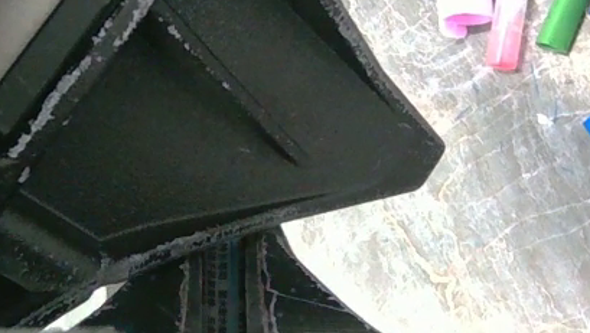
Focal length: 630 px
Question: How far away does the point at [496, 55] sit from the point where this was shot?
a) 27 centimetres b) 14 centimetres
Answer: a)

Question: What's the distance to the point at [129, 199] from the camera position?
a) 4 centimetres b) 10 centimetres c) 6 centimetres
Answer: b)

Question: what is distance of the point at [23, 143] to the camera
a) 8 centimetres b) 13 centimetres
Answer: a)

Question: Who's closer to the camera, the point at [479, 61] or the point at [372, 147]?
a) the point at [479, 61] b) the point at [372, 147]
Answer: b)

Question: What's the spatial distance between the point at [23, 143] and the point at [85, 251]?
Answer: 2 centimetres

